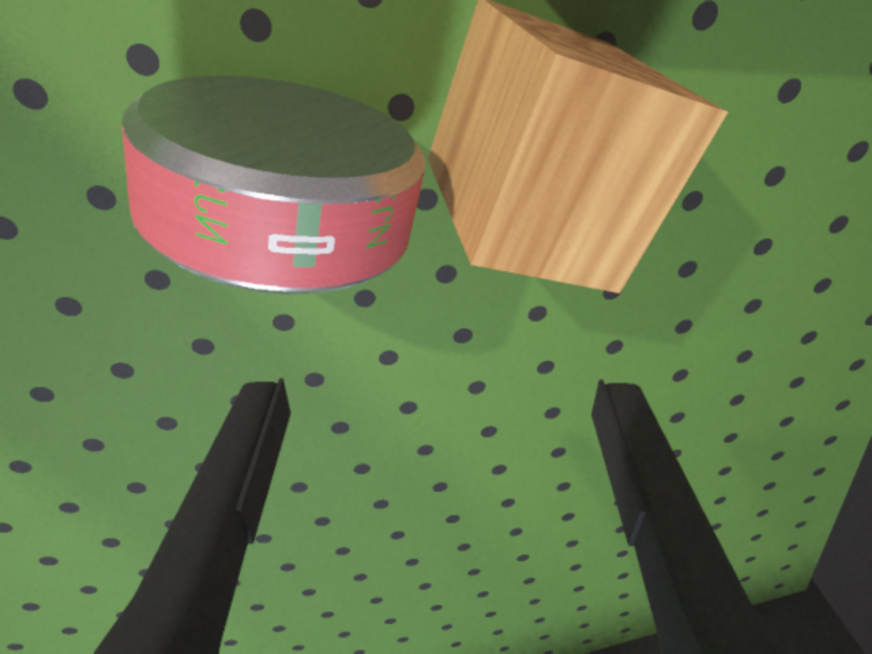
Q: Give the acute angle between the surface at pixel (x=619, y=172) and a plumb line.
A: Approximately 90 degrees.
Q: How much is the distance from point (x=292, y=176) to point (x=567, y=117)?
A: Approximately 7 cm.
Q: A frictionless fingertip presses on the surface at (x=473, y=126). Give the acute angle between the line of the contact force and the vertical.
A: Approximately 90 degrees.
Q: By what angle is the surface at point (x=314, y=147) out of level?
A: Approximately 90 degrees.
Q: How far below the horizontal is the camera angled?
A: Approximately 50 degrees.
